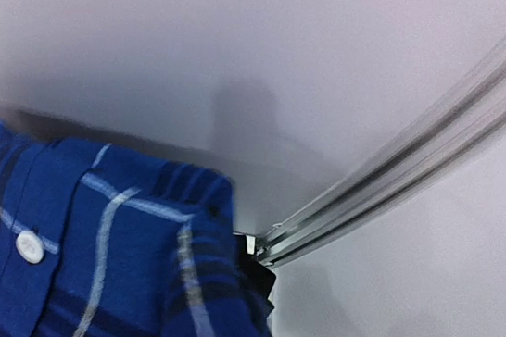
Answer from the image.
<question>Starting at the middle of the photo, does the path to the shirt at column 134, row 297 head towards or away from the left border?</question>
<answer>towards</answer>
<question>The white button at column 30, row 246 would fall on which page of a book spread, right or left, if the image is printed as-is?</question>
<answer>left</answer>
